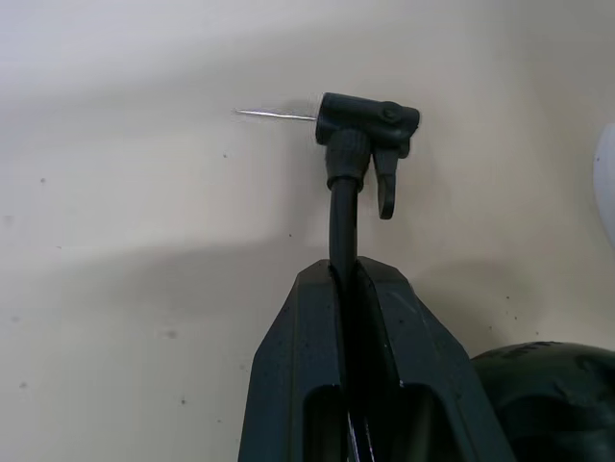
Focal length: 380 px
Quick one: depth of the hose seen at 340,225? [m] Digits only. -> 0.095
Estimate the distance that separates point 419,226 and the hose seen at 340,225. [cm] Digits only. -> 3.2
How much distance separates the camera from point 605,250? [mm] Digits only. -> 116
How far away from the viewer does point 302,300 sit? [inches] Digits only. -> 2.9
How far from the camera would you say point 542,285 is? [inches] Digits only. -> 4.3
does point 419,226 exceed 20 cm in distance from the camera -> no
